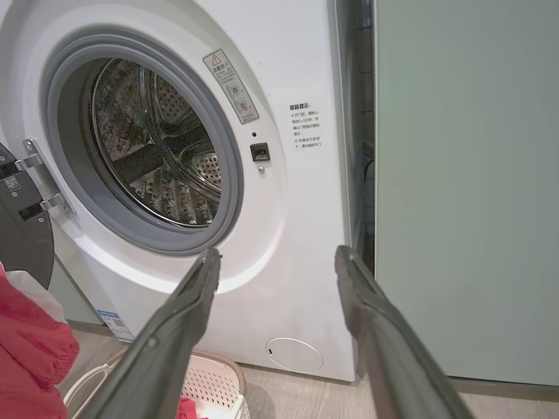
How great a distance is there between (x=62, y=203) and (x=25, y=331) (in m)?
0.314

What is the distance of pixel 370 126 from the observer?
31.1 centimetres

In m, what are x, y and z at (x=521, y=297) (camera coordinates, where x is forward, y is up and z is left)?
(0.357, -0.112, -0.308)

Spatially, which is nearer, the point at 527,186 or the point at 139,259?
the point at 527,186

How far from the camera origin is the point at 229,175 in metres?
0.384

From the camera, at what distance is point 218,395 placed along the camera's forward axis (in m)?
0.533

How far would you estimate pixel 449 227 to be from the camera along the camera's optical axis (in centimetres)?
33.2

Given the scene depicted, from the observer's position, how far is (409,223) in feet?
1.118

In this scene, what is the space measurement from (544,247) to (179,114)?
0.744 m

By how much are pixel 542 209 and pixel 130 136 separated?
0.766 metres

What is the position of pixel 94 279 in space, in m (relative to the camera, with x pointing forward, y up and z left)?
(0.596, -0.152, 0.399)

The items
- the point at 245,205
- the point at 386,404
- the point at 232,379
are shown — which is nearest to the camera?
the point at 386,404

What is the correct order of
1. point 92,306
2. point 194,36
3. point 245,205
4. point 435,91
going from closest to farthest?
1. point 435,91
2. point 194,36
3. point 245,205
4. point 92,306

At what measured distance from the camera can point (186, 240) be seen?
48.5 cm

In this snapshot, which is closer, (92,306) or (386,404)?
(386,404)

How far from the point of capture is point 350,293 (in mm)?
83

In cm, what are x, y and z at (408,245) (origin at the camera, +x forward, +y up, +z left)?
(35.8, -4.6, -16.1)

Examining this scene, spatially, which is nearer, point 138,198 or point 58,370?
point 58,370

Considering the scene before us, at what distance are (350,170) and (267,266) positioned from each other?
19.3cm

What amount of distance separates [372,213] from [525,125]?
18.2 cm

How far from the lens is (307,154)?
0.323m

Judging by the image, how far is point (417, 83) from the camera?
0.868ft

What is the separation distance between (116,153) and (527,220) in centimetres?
74.3
